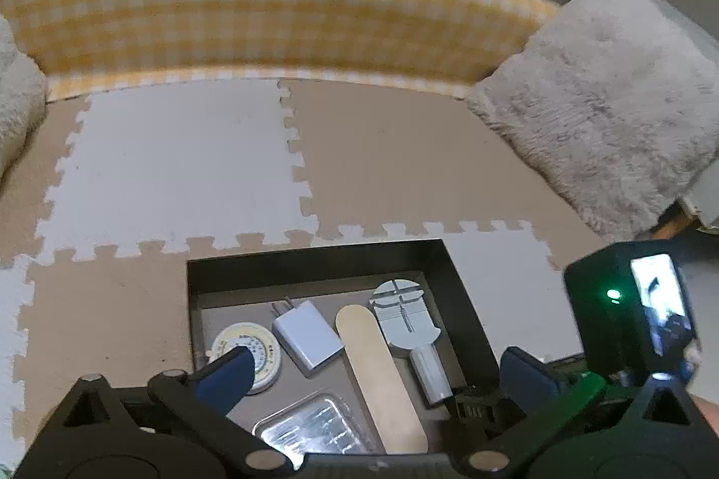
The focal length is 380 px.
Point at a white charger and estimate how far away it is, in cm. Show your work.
Pixel: (307, 344)
Edge pixels: (286, 310), (326, 363)
Size in the image = sqrt((326 - 286)**2 + (363 - 310)**2) = 66 px
Real size ~ 4.9 cm
Distance = focal length * real size / size in the image = 380 * 4.9 / 66 = 28.2 cm
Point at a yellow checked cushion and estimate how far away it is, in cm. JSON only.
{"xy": [257, 0], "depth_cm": 36.2}
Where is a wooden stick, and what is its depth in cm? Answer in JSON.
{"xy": [378, 374], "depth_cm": 27.5}
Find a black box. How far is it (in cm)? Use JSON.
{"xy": [318, 255], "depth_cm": 26.9}
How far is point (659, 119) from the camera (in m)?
0.383
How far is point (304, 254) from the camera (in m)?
0.262
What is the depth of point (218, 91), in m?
0.438
